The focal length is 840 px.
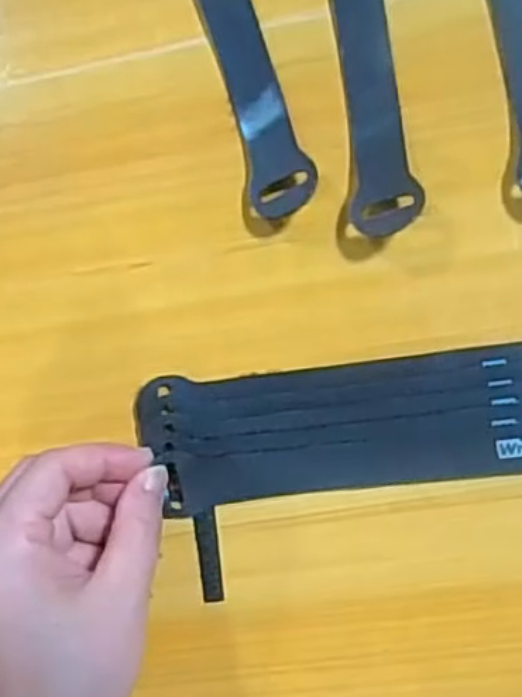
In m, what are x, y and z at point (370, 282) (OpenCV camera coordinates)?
(0.042, -0.024, 0.333)

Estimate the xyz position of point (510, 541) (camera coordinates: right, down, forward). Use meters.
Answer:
(0.094, 0.073, 0.312)

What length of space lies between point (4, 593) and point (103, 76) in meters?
0.217

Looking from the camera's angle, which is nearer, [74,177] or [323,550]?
[323,550]

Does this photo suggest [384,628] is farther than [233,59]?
No

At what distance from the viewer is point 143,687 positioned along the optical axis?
31.9 centimetres

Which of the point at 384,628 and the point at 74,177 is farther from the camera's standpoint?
the point at 74,177

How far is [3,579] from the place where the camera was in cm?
27.6

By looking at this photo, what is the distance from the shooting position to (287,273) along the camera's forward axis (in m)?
0.341

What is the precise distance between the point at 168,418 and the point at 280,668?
0.355ft

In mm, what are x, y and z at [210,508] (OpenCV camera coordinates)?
(-20, 64, 329)

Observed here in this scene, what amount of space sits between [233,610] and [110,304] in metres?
0.134

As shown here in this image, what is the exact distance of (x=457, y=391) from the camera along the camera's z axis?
31.7 centimetres

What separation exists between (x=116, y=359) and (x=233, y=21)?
0.476 ft

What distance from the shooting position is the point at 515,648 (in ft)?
1.005

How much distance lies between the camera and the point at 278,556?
325 millimetres

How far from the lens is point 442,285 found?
1.076ft

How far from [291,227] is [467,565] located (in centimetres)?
14.8

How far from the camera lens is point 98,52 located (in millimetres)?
371

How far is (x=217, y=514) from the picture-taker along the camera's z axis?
329 mm

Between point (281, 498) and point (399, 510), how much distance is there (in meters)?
0.046
